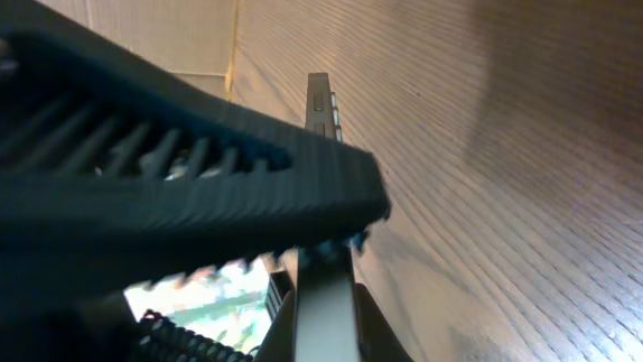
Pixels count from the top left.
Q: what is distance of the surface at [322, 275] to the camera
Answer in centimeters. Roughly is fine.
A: Around 8 cm
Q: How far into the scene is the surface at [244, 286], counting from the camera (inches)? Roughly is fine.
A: Around 39 in
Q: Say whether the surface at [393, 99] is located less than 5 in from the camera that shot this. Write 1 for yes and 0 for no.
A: 0
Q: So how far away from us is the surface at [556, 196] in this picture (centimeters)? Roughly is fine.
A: Around 16 cm
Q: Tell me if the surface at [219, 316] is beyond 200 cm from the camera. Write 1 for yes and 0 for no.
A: 0
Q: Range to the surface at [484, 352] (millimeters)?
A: Around 195 mm
